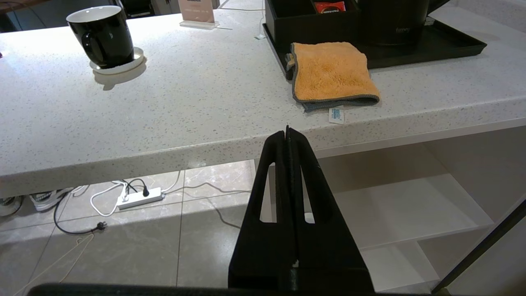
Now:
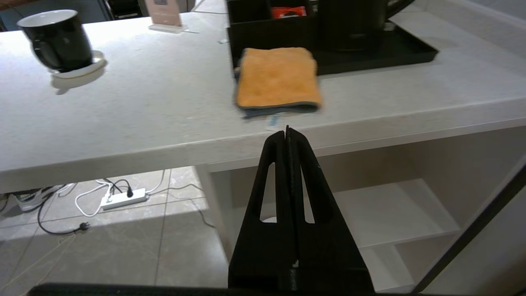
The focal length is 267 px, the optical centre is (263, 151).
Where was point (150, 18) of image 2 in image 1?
[181, 14]
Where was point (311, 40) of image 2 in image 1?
[354, 35]
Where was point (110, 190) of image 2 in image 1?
[125, 190]
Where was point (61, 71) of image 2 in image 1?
[103, 67]
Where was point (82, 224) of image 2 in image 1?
[99, 224]
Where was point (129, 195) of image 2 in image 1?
[145, 195]
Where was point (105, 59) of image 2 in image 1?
[144, 55]
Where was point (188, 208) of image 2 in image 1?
[205, 206]
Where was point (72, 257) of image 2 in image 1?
[91, 257]
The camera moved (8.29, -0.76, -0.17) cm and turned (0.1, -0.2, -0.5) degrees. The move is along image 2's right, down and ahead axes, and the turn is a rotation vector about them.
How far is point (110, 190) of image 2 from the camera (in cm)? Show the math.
Match in image 1: (125, 190)
Lens distortion: small
Corrected for the turn = (125, 190) rotated by (-0.1, 0.2, 0.5) degrees = (126, 189)
Disparity in x = 126 − 110 = 16 px
Pixels from centre = 126 − 263 = -137 px
Depth = (focal length × move right − pixels from centre × move ahead) ÷ disparity = (267 × 8.29 − (-137) × (-0.17)) ÷ 16 = (2213.43 − 23.29) ÷ 16 = 2190.14 ÷ 16 = 136.9 cm
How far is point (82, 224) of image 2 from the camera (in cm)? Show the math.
Match in image 1: (99, 224)
Lens distortion: small
Corrected for the turn = (99, 224) rotated by (-0.1, 0.2, 0.5) degrees = (100, 223)
Disparity in x = 100 − 82 = 18 px
Pixels from centre = 100 − 263 = -163 px
Depth = (focal length × move right − pixels from centre × move ahead) ÷ disparity = (267 × 8.29 − (-163) × (-0.17)) ÷ 18 = (2213.43 − 27.71) ÷ 18 = 2185.72 ÷ 18 = 121.4 cm
